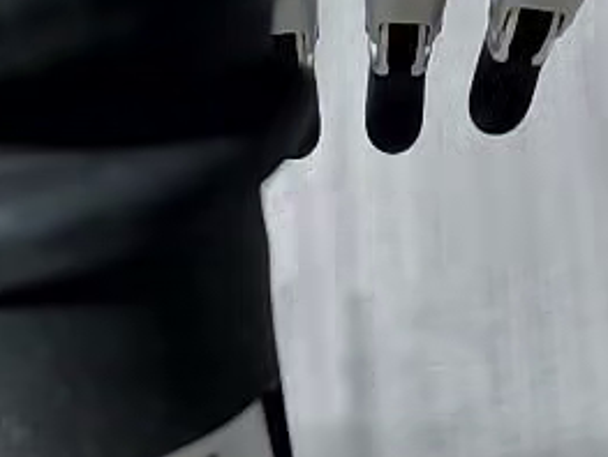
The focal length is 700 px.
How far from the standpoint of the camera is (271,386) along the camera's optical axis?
0.068 metres

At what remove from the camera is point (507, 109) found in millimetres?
167

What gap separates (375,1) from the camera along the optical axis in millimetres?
152

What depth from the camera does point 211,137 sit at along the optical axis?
0.053 m

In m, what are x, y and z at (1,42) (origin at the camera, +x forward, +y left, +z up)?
(0.044, 0.018, 0.011)

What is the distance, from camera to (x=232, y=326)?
61 millimetres

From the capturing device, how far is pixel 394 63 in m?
0.168

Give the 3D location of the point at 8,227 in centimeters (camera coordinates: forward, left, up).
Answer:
(5.0, 2.0, 0.0)

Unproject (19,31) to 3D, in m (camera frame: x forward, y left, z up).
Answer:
(0.044, 0.017, 0.012)

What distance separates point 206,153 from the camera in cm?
5.4

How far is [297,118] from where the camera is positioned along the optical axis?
62mm

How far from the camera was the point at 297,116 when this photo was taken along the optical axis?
6.1 centimetres
